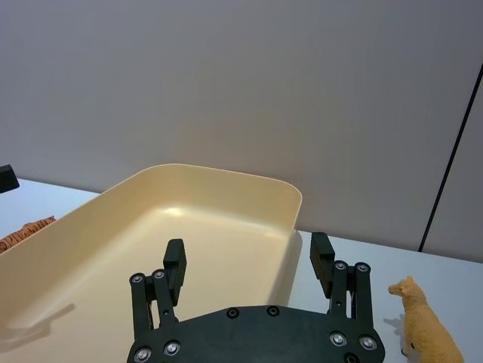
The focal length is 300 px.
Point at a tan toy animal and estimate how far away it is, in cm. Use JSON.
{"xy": [423, 333], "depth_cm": 24.2}
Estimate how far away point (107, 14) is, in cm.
40.7
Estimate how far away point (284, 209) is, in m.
0.43
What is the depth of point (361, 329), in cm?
10.6
